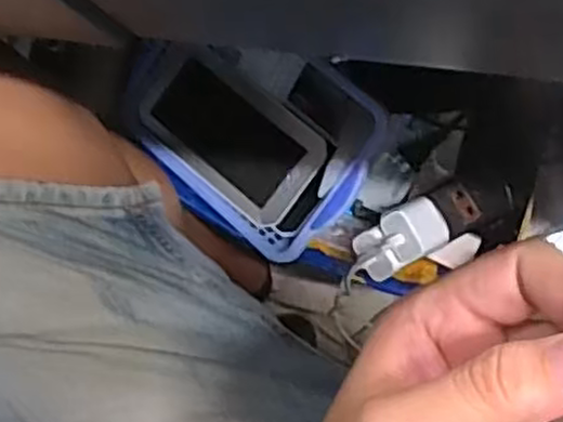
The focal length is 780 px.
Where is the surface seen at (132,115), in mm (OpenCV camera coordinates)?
(-134, -86, 703)

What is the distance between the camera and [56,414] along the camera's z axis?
399mm

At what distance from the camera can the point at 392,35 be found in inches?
25.09

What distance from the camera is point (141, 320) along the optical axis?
0.415 m

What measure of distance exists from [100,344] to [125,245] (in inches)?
2.30

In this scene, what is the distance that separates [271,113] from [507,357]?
485 mm

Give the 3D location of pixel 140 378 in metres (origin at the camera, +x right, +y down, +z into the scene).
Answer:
(-0.072, 0.086, 0.400)

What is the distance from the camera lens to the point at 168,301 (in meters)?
0.426

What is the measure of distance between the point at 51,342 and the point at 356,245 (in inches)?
12.80

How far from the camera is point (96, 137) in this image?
48.1 cm

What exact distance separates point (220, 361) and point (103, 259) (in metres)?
0.084

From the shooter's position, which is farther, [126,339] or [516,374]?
[126,339]

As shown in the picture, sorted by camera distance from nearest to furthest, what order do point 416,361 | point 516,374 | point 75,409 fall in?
point 516,374 < point 416,361 < point 75,409

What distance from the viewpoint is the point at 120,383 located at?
1.305 ft

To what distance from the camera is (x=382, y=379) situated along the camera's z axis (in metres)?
0.245

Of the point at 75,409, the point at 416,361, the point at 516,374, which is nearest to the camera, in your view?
the point at 516,374

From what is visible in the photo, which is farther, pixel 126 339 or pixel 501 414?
pixel 126 339

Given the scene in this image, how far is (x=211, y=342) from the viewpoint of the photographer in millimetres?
421

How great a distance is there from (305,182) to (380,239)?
0.082 m

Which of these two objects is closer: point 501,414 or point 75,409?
point 501,414

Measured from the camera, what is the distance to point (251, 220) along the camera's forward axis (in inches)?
26.43

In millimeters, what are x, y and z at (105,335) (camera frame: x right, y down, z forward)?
(-91, 65, 405)

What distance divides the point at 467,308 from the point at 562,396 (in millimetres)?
51
